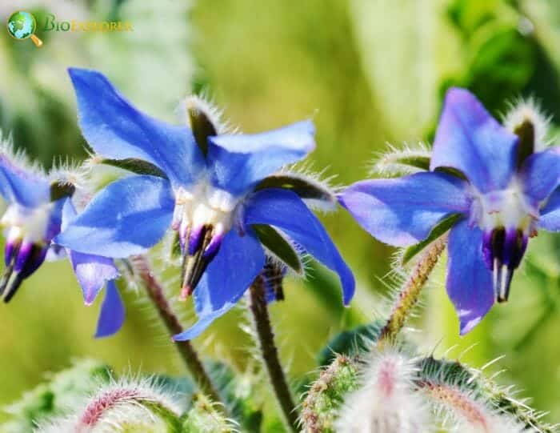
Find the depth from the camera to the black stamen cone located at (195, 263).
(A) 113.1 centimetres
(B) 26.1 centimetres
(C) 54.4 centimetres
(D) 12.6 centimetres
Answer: D
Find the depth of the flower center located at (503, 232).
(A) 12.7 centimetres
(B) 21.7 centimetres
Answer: A
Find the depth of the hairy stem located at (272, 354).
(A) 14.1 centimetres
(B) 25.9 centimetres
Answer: A
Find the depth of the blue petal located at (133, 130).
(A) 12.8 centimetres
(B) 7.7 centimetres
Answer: A
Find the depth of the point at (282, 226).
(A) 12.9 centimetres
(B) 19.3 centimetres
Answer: A
